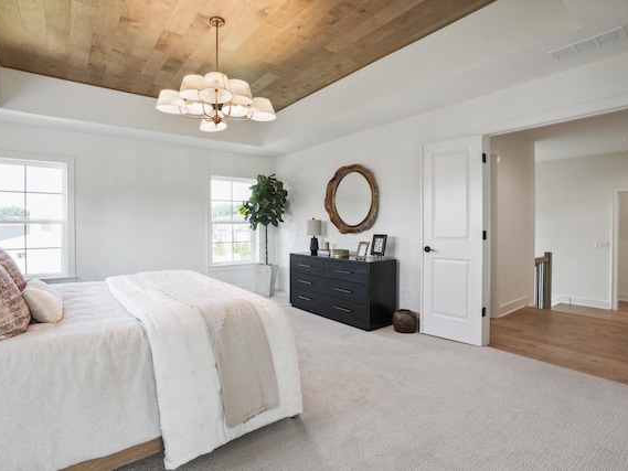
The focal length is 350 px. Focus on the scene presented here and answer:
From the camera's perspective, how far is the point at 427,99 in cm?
349

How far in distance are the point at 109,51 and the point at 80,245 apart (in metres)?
2.44

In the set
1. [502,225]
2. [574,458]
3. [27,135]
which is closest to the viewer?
[574,458]

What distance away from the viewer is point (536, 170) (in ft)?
22.0

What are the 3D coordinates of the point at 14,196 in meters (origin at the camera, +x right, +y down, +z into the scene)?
(-3.58, -0.46, 4.03)

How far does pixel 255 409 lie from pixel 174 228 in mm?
3850

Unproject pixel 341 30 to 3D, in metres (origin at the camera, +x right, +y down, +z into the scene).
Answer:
(0.23, -1.71, 2.89)

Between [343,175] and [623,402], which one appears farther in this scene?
[343,175]

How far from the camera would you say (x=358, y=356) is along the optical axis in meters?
3.15

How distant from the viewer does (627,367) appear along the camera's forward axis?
9.75 ft

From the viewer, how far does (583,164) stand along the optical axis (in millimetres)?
6098

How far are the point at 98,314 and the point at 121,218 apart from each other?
309cm

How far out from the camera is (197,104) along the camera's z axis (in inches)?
111

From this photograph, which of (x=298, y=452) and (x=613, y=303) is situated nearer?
(x=298, y=452)

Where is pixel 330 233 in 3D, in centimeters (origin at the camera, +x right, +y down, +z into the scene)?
(24, -3, 517)

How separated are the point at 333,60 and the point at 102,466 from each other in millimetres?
3563

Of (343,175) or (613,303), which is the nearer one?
(343,175)

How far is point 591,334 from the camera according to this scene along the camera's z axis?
3.88m

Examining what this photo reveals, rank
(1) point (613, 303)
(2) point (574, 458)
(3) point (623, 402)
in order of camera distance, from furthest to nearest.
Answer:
(1) point (613, 303), (3) point (623, 402), (2) point (574, 458)

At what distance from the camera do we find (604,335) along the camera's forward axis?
3.84 meters

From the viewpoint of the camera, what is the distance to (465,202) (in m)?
3.51

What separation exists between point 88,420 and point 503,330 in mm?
4081

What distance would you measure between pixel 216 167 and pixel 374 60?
302 centimetres
